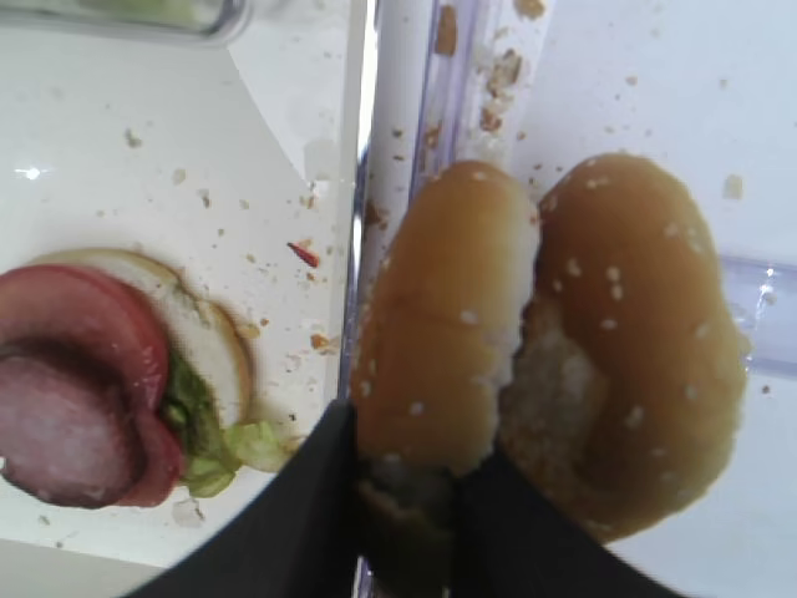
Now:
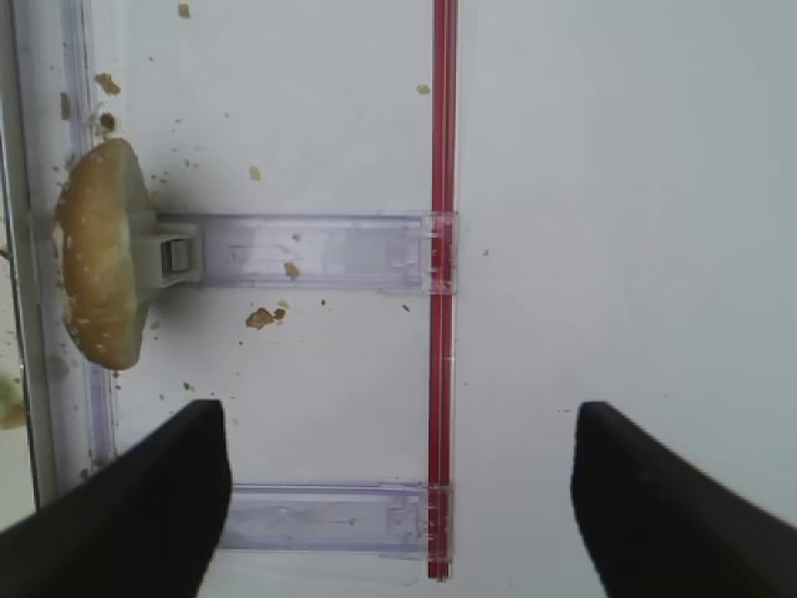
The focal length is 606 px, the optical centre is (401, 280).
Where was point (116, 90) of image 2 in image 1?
[536, 10]
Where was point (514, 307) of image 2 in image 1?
out of view
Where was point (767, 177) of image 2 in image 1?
out of view
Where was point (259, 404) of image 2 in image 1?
hidden
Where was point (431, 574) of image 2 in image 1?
out of view
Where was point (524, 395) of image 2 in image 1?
out of view
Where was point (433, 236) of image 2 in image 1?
out of view
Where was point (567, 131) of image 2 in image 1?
out of view
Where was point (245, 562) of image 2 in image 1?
out of view
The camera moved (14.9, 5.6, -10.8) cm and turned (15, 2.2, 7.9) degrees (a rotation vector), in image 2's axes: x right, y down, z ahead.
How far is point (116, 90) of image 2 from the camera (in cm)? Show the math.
Match in image 1: (536, 10)
Lens distortion: small
Without the rotation = (536, 10) rotated by (-15, -2.2, -7.9) degrees = (478, 172)
Disparity in x = 478 - 116 = 362 px
Pixels from centre = 478 - 401 = 77 px
Depth = (focal length * move right - pixels from centre * move ahead) / disparity = (606 * 14.9 - 77 * (-10.8)) / 362 = (9029.4 - (-831.6)) / 362 = 9861 / 362 = 27.2 cm
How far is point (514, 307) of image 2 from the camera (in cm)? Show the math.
Match in image 1: out of view, so can't triangulate
Depth ≈ 28.4 cm
